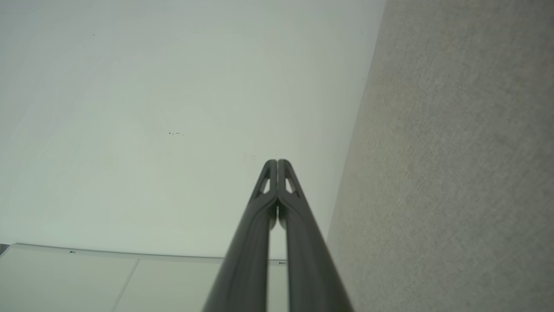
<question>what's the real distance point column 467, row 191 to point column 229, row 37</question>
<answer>Going straight from point column 467, row 191 to point column 229, row 37 covers 52cm.</answer>
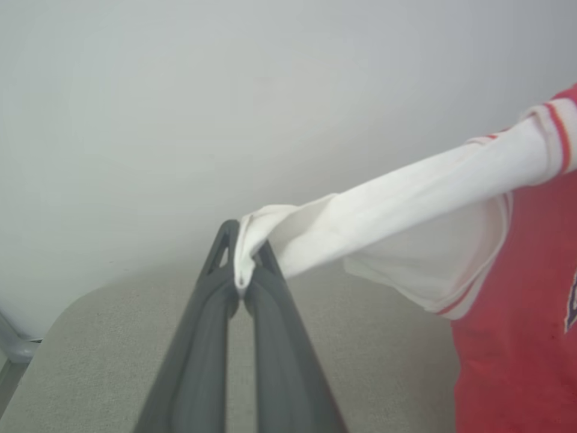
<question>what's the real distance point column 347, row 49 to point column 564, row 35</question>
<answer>Going straight from point column 347, row 49 to point column 564, row 35 covers 40cm.</answer>
